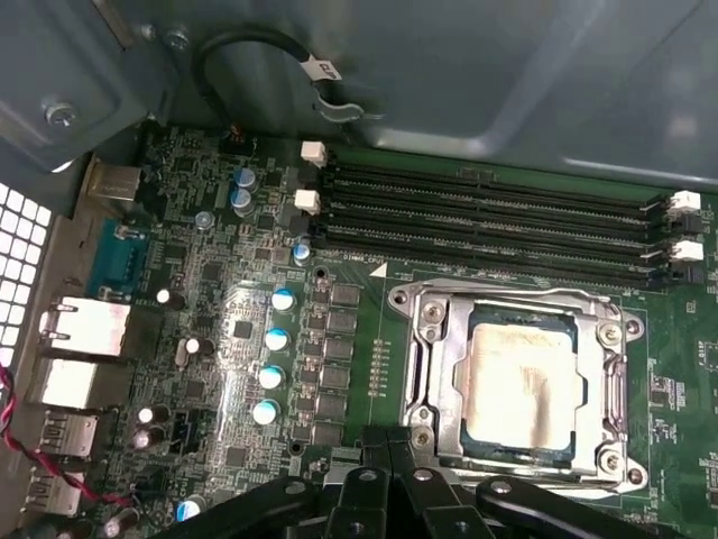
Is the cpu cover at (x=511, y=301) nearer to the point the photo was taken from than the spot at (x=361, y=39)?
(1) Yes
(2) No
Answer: 2
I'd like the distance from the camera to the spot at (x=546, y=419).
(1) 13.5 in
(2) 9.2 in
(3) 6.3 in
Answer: 3
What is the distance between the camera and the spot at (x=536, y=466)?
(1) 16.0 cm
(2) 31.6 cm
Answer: 1
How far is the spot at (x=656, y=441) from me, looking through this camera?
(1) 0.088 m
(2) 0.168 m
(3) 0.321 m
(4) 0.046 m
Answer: 2
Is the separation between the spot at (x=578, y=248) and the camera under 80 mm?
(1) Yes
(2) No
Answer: 2
